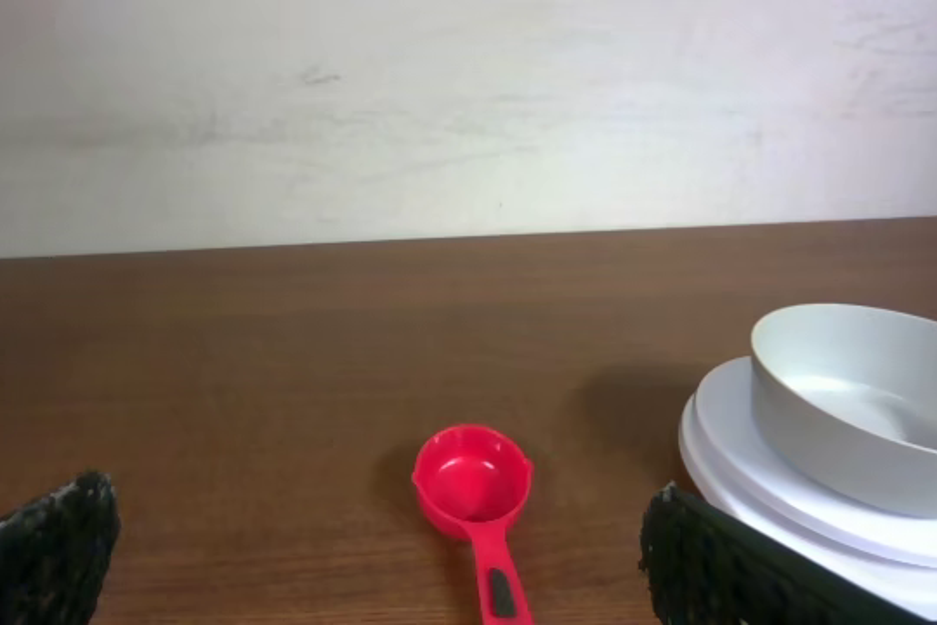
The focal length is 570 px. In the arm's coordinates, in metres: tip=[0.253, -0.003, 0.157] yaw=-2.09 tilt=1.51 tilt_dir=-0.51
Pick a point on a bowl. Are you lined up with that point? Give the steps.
Bowl: at (845, 358)
Where the gripper would land if it went straight down: below the image
Error right in the image ≈ 0.250 m
Error up in the image ≈ 0.194 m
Image right, in the arm's axes = (cos(yaw), sin(yaw)) = (cos(-2.09), sin(-2.09)) = (-0.496, -0.868)
Image up, in the arm's axes = (-sin(yaw), cos(yaw)) = (0.868, -0.496)
Move = error right × image right + error up × image up = 0.250 × (-0.496, -0.868) + 0.194 × (0.868, -0.496) = (0.044, -0.313) m
Target = tip + move = (0.253, -0.003) + (0.044, -0.313) = (0.297, -0.316) m
Distance to move = √(0.044² + (-0.313)²) = 0.316 m
Lined up (within 0.02 m)? 0.316 ≥ 0.02, so no
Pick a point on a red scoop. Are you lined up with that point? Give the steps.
Red scoop: at (471, 478)
Where the gripper would land if it went straight down: below the image
Error right in the image ≈ 0.038 m
Error up in the image ≈ 0.162 m
Image right, in the arm's axes = (cos(yaw), sin(yaw)) = (cos(-2.09), sin(-2.09)) = (-0.496, -0.868)
Image up, in the arm's axes = (-sin(yaw), cos(yaw)) = (0.868, -0.496)
Move = error right × image right + error up × image up = 0.038 × (-0.496, -0.868) + 0.162 × (0.868, -0.496) = (0.122, -0.113) m
Target = tip + move = (0.253, -0.003) + (0.122, -0.113) = (0.375, -0.116) m
Distance to move = √(0.122² + (-0.113)²) = 0.166 m
Lined up (within 0.02 m)? 0.166 ≥ 0.02, so no
